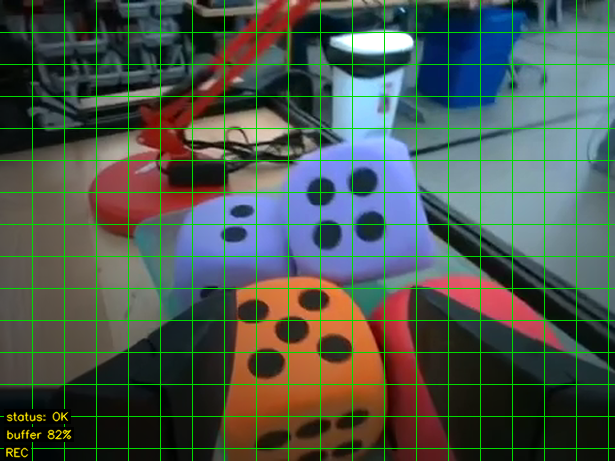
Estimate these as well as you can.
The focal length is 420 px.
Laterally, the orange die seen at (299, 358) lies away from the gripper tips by 0.1in to the left.
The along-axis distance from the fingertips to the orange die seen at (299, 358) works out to 2.1in.
